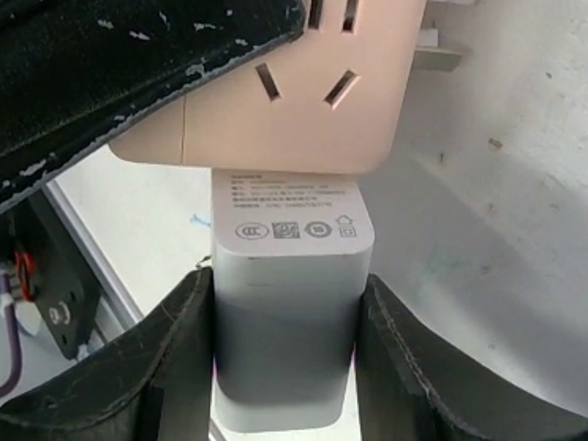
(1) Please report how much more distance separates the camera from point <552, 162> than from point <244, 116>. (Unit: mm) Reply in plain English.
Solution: Along the optical axis, point <552, 162> is offset behind point <244, 116> by 22 mm.
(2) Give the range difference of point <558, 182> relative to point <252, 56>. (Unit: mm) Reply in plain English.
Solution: Seen from the camera, point <558, 182> lies further off than point <252, 56> by about 35 mm.
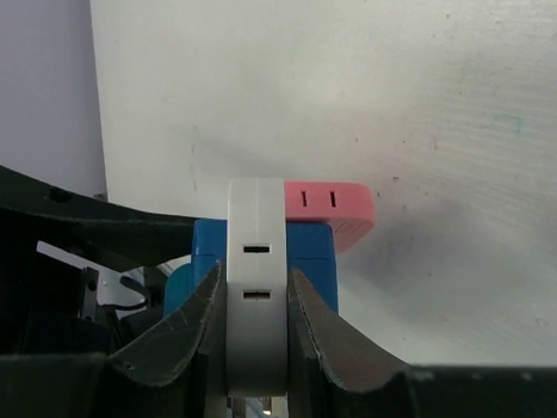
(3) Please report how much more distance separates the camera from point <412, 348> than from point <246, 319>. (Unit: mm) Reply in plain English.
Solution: Along the optical axis, point <412, 348> is offset behind point <246, 319> by 144 mm.
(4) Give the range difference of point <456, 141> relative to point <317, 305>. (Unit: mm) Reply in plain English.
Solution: Seen from the camera, point <456, 141> lies further off than point <317, 305> by about 110 mm.
